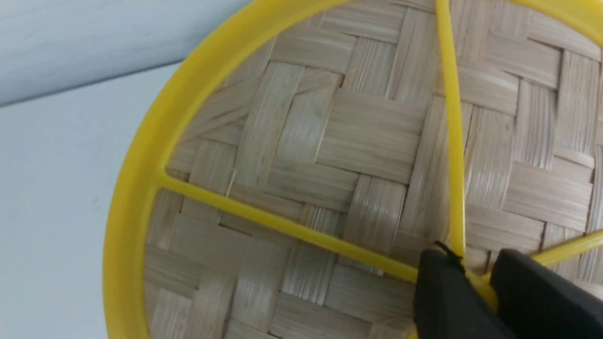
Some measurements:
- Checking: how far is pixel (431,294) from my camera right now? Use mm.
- 100 millimeters
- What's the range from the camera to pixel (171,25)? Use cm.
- 55.9 centimeters
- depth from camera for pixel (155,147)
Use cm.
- 14.1 centimeters
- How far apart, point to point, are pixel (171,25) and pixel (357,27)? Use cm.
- 48.0 centimeters
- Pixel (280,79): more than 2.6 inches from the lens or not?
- yes
